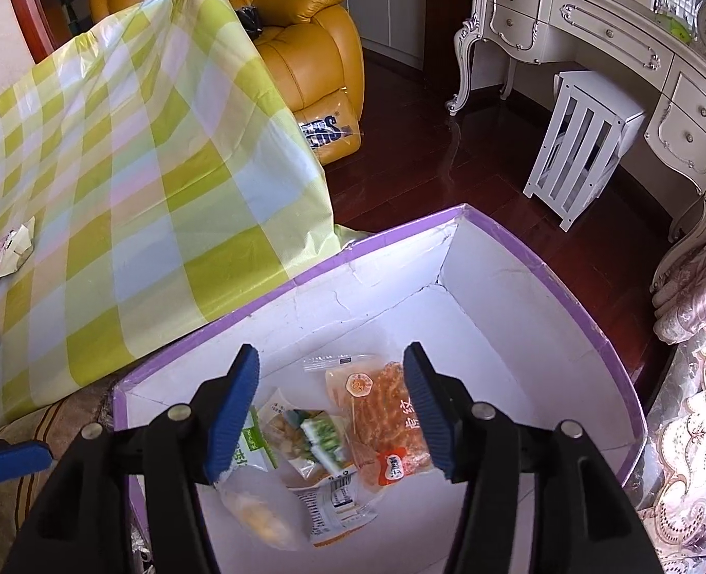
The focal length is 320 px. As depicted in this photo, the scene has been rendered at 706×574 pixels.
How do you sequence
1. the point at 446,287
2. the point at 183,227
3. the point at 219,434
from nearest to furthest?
the point at 219,434 < the point at 183,227 < the point at 446,287

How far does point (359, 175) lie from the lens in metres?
1.065

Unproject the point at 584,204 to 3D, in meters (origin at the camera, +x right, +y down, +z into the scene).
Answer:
(0.766, -0.255, 0.808)

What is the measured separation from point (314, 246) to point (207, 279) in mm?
67

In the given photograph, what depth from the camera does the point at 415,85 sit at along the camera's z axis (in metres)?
1.433

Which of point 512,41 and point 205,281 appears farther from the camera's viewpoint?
point 512,41

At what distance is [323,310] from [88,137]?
0.397m

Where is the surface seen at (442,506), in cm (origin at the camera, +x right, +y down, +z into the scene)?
(7.9, 18.5, 21.3)

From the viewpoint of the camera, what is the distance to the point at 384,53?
1.652m

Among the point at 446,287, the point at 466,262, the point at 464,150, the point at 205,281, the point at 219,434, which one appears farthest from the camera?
the point at 464,150

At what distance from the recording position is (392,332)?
29.7 centimetres

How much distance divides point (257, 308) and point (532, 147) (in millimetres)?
1438

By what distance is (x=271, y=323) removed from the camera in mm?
222

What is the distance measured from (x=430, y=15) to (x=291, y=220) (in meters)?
1.521

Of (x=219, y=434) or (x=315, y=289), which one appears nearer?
(x=219, y=434)

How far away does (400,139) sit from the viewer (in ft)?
3.848

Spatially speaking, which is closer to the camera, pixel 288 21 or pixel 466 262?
pixel 466 262

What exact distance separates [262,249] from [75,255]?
17.9cm

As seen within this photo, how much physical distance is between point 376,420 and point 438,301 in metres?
0.140

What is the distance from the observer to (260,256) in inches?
7.09

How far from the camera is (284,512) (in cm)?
21.3

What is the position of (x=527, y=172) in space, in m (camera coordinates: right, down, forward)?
(0.704, -0.441, 1.065)

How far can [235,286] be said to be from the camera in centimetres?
17.4
